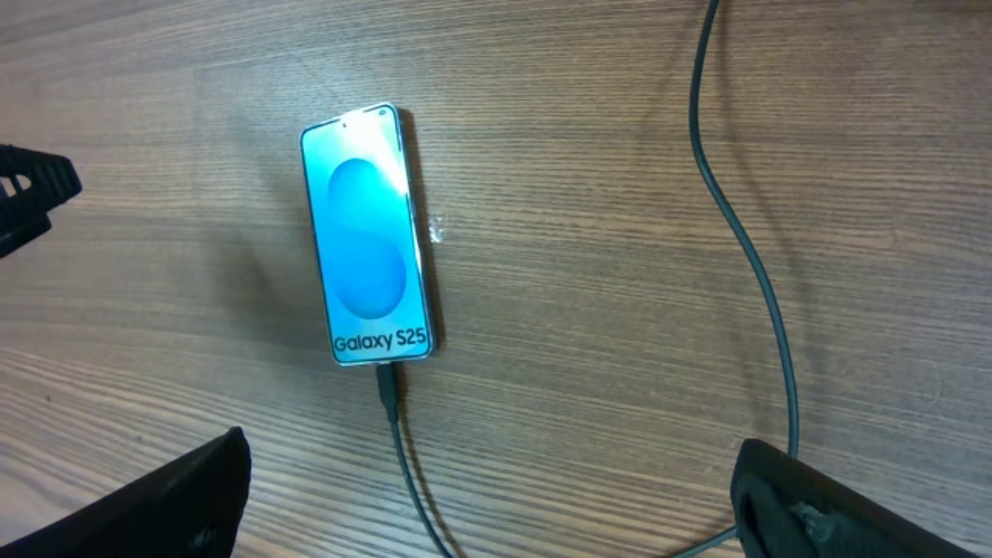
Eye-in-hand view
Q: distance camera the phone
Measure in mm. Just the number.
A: 291
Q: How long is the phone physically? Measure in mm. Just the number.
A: 145
